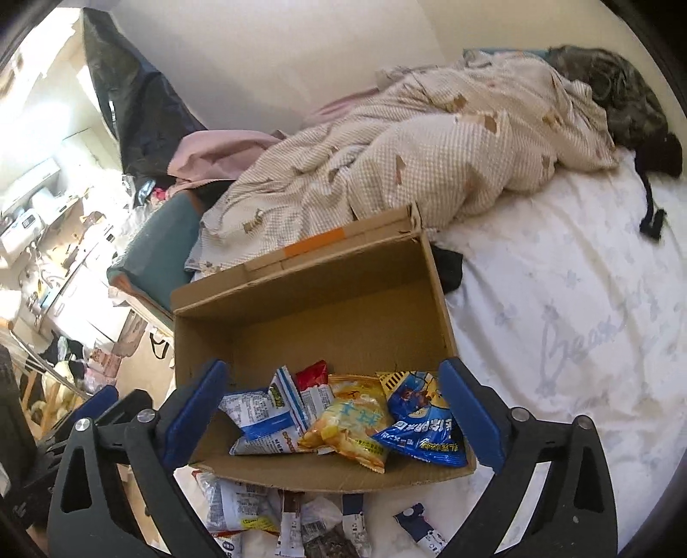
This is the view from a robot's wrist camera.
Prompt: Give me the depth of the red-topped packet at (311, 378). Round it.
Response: It's about 28 cm away.

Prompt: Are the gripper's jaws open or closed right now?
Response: Open

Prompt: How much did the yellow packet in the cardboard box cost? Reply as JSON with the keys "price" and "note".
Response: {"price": null, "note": "can't tell the price from the photo"}

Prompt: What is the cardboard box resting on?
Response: A bed with a white sheet

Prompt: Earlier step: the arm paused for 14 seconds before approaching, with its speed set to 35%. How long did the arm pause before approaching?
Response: 14 seconds

